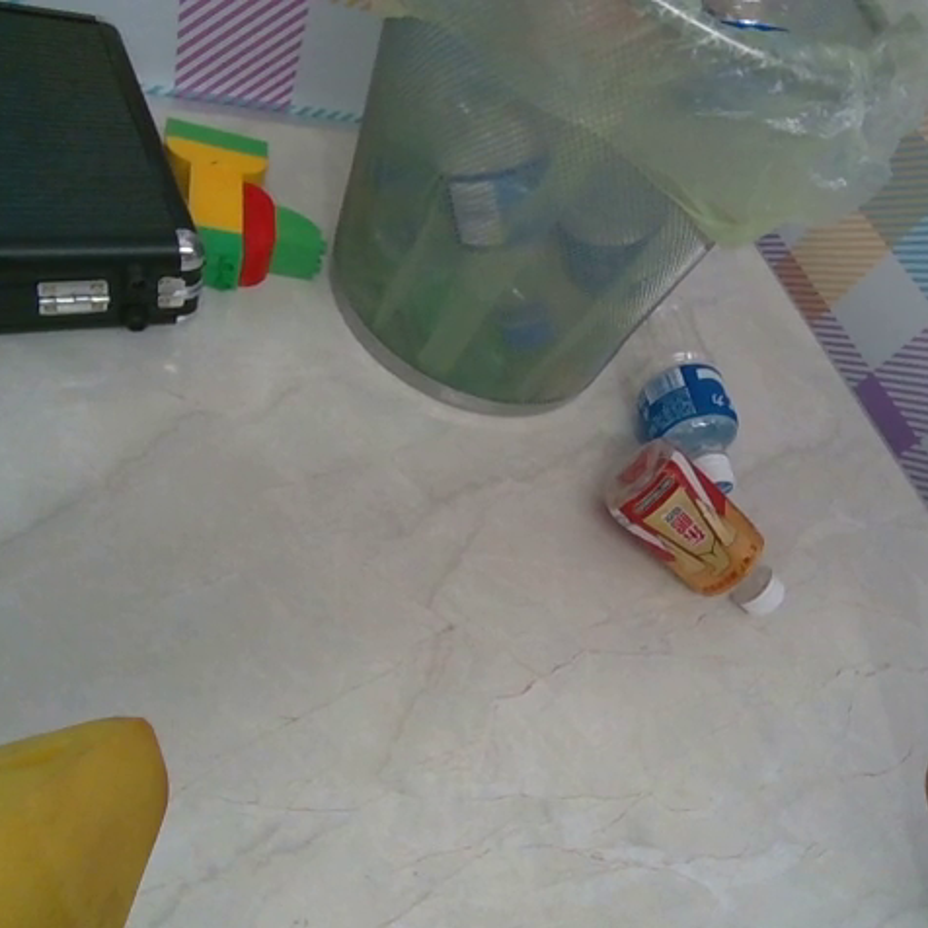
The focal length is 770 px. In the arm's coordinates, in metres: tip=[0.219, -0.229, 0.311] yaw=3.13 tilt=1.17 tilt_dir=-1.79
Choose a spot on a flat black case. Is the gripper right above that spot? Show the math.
Flat black case: at (24, 176)
Going straight down, the gripper lands: below the image
Offset right in the image ≈ -0.182 m
Offset up in the image ≈ 0.325 m
Image right, in the arm's axes = (cos(yaw), sin(yaw)) = (cos(3.13), sin(3.13)) = (-1.000, 0.012)
Image up, in the arm's axes = (-sin(yaw), cos(yaw)) = (-0.012, -1.000)
Move = offset right × image right + offset up × image up = -0.182 × (-1.000, 0.012) + 0.325 × (-0.012, -1.000) = (0.178, -0.327) m
Goal = tip + move = (0.219, -0.229) + (0.178, -0.327) = (0.397, -0.556) m
Length of the move = √(0.178² + (-0.327)²) = 0.372 m
Lined up (within 0.02 m)? 0.372 ≥ 0.02, so no
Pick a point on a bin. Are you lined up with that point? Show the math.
Bin: at (494, 273)
Going straight down, the gripper lands: below the image
Offset right in the image ≈ 0.052 m
Offset up in the image ≈ 0.312 m
Image right, in the arm's axes = (cos(yaw), sin(yaw)) = (cos(3.13), sin(3.13)) = (-1.000, 0.012)
Image up, in the arm's axes = (-sin(yaw), cos(yaw)) = (-0.012, -1.000)
Move = offset right × image right + offset up × image up = 0.052 × (-1.000, 0.012) + 0.312 × (-0.012, -1.000) = (-0.056, -0.311) m
Goal = tip + move = (0.219, -0.229) + (-0.056, -0.311) = (0.163, -0.540) m
Length of the move = √((-0.056)² + (-0.311)²) = 0.316 m
Lined up (within 0.02 m)? 0.316 ≥ 0.02, so no
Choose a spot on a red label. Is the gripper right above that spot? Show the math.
Red label: at (691, 523)
Going straight down, the gripper lands: below the image
Offset right in the image ≈ 0.213 m
Offset up in the image ≈ 0.234 m
Image right, in the arm's axes = (cos(yaw), sin(yaw)) = (cos(3.13), sin(3.13)) = (-1.000, 0.012)
Image up, in the arm's axes = (-sin(yaw), cos(yaw)) = (-0.012, -1.000)
Move = offset right × image right + offset up × image up = 0.213 × (-1.000, 0.012) + 0.234 × (-0.012, -1.000) = (-0.216, -0.231) m
Goal = tip + move = (0.219, -0.229) + (-0.216, -0.231) = (0.003, -0.460) m
Length of the move = √((-0.216)² + (-0.231)²) = 0.316 m
Lined up (within 0.02 m)? 0.316 ≥ 0.02, so no
